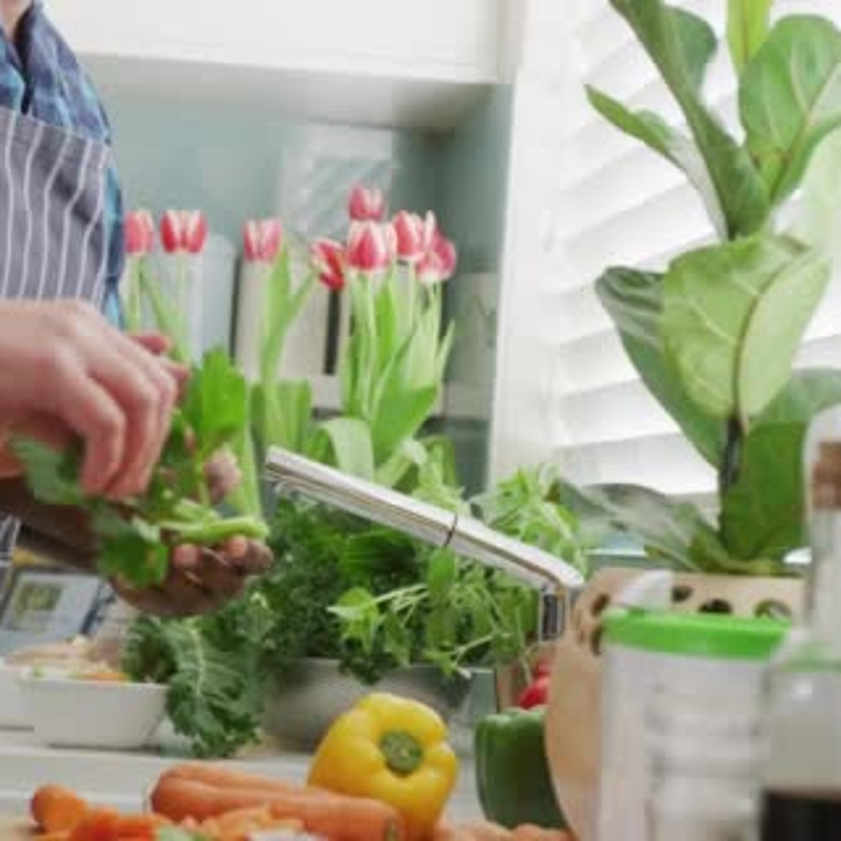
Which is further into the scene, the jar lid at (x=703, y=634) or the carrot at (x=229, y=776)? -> Looks like the carrot.
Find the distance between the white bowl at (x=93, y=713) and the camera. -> I'd say 217.3 centimeters.
